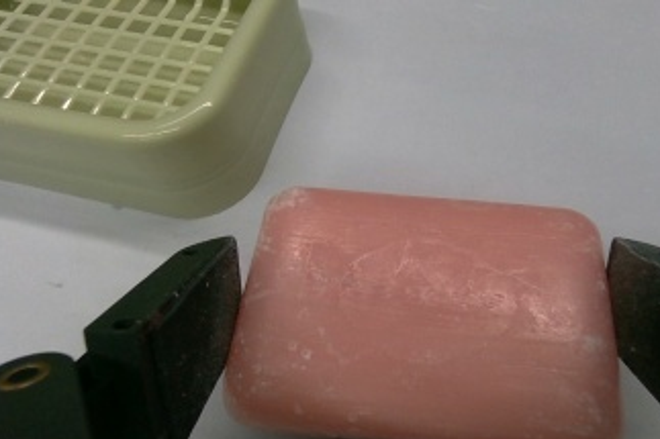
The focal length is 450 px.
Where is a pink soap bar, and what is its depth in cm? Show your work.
Pixel: (423, 339)
Edge pixels: (241, 304), (613, 341)
Apparent size = √((613 - 241)² + (341 - 304)²) = 374 px
Actual size ≈ 6.8 cm
Distance = focal length × actual size / apparent size = 450 × 6.8 / 374 = 8.2 cm
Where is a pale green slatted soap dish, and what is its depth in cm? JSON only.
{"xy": [123, 96], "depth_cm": 13.2}
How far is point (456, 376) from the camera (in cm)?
7.5
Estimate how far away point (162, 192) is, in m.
0.12
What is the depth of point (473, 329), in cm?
7.8
